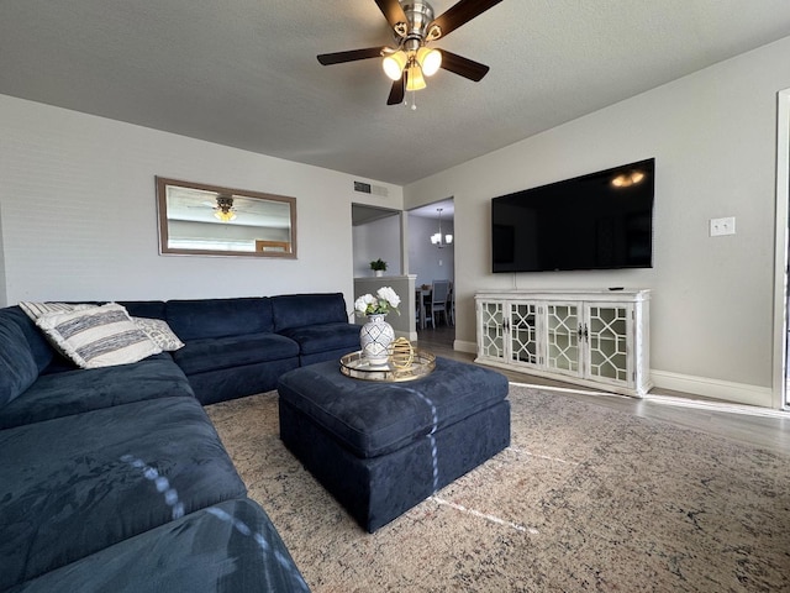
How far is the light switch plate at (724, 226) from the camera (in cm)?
236.7
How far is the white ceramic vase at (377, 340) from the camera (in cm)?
181.3
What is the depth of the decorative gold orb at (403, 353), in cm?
199.1
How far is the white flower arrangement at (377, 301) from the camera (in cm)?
183.1
